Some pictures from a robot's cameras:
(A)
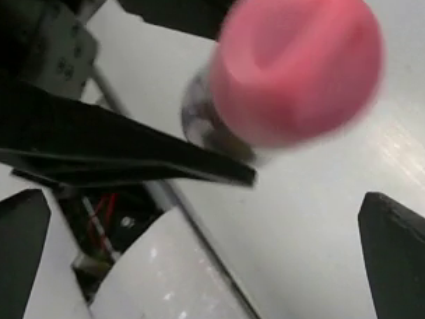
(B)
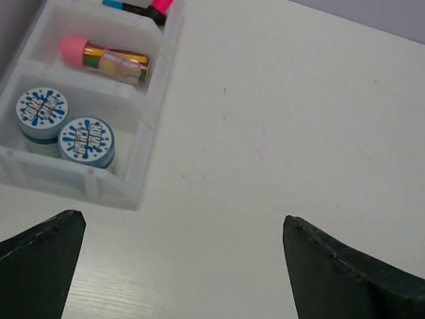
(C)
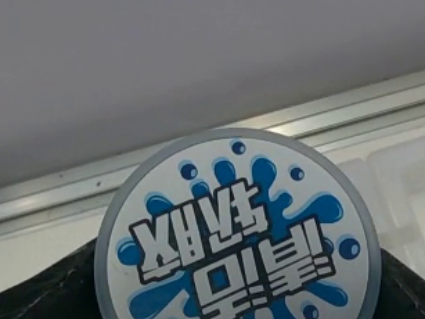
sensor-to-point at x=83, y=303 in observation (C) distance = 11.9 centimeters
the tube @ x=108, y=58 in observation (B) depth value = 52.1 centimeters
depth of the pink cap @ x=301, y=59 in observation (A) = 12.7 centimeters
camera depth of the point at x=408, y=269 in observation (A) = 11.1 centimeters
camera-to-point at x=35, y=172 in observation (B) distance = 41.8 centimeters
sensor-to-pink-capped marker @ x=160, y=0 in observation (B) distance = 59.0 centimeters
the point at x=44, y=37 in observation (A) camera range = 19.2 centimeters
